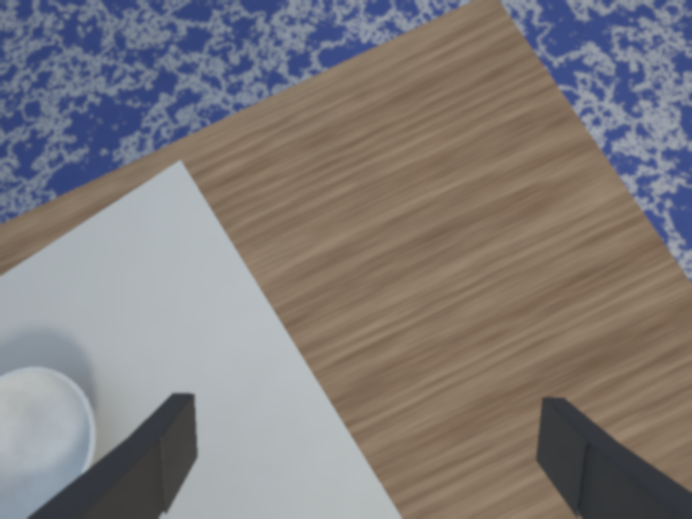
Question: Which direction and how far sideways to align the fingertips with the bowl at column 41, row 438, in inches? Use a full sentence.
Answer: Centering the tool tip on the bowl at column 41, row 438 calls for a sideways translation of 8.3 in left.

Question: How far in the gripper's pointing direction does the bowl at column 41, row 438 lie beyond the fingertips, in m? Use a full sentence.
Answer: The along-axis distance from the fingertips to the bowl at column 41, row 438 works out to 0.138 m.

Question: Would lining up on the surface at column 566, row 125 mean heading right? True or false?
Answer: True

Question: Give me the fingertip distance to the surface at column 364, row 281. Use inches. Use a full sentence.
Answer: Measured at the fingertips, my distance to the surface at column 364, row 281 is 6.4 in.

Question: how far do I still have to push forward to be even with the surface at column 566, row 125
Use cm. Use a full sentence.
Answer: The forward offset of the surface at column 566, row 125 from the gripper's fingertips along the approach axis is 19.0 cm.

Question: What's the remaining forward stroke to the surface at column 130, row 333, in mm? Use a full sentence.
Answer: Projected onto the approach axis, the distance from the fingertips to the surface at column 130, row 333 comes to 162 mm.

